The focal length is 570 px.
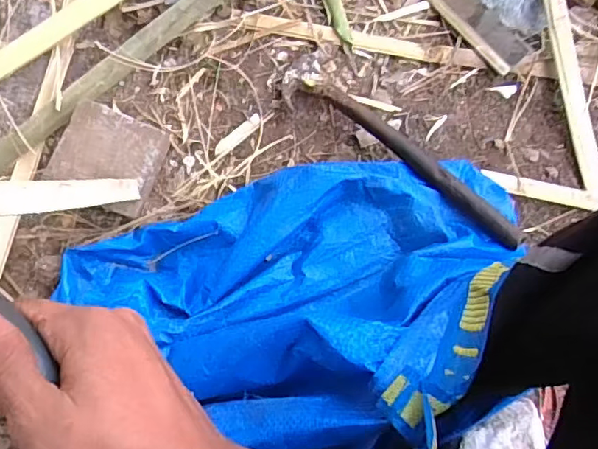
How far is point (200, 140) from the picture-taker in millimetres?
634

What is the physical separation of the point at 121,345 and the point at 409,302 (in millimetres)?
267

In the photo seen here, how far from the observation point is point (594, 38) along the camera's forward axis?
2.198 feet

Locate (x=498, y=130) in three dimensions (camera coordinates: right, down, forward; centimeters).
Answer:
(22.9, -10.8, 66.2)

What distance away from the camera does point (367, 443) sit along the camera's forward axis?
0.568 metres

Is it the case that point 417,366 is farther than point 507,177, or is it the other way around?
point 507,177

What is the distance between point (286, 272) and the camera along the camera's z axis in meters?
0.562

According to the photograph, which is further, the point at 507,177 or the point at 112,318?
the point at 507,177

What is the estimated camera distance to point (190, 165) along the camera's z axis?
2.094 ft

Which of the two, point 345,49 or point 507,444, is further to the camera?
point 345,49

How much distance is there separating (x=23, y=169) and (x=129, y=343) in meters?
0.454

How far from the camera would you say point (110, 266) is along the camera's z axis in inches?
23.85

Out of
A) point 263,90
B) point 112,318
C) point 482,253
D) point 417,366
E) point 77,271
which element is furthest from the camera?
point 263,90

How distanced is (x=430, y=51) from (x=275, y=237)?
29.6 centimetres

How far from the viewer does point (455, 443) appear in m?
0.549

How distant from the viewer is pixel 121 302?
53.9 cm

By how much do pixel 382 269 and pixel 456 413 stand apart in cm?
15.0

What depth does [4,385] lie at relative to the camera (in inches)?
8.38

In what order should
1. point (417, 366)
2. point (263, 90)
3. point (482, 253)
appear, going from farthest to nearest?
point (263, 90) → point (482, 253) → point (417, 366)

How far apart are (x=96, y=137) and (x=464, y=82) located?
0.418 m

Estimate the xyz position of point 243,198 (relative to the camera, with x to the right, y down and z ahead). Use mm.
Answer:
(-59, -27, 597)

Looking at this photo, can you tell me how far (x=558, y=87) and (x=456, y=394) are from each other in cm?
43.9

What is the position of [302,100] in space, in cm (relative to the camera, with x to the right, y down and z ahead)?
(0.4, -14.3, 65.1)
